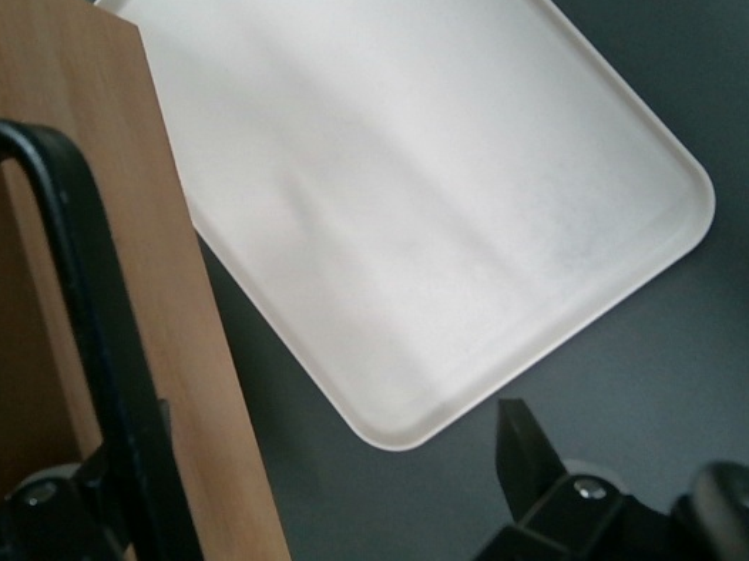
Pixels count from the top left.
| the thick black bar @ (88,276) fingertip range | 8 centimetres |
